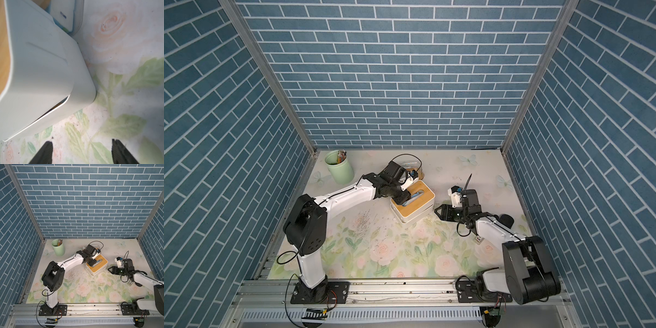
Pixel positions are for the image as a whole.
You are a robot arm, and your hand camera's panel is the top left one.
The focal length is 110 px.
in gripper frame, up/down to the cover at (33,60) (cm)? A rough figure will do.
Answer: up 7 cm
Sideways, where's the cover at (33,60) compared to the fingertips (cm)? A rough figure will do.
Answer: left 3 cm
